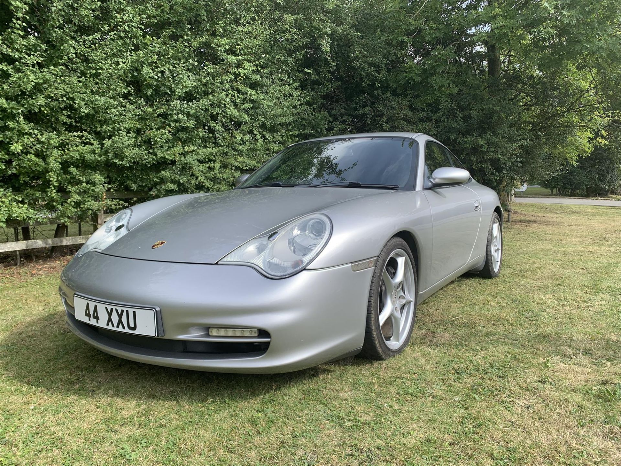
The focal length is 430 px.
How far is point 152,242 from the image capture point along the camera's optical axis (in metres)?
2.24

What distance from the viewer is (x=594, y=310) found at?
10.5ft

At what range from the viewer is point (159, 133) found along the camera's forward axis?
584 centimetres

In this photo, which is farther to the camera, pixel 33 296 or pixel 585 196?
pixel 585 196

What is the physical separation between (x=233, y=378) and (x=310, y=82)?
8.77m

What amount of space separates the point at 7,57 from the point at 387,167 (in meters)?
4.80

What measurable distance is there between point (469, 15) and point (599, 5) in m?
2.47

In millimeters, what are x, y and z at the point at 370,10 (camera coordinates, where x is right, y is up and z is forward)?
(1560, 5791, 11109)

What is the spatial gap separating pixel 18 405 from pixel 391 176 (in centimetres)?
240

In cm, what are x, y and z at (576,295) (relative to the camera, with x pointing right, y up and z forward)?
(224, -53, 360)

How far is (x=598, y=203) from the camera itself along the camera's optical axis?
723 inches

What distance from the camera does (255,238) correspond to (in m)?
2.07

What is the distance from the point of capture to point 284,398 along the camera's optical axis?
1973 mm

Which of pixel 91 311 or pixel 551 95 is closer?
pixel 91 311

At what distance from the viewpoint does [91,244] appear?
257 centimetres

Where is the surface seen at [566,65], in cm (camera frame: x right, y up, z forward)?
(601, 392, 1003)

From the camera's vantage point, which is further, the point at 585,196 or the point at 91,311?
the point at 585,196

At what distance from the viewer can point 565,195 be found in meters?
27.7

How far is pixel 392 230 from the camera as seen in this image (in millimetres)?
2326

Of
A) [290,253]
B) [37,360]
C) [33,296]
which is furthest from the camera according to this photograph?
[33,296]

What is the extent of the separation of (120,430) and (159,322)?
1.45 feet

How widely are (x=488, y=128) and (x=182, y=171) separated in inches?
272

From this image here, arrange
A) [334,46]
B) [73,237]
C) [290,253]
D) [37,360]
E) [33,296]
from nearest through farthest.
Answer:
[290,253] → [37,360] → [33,296] → [73,237] → [334,46]
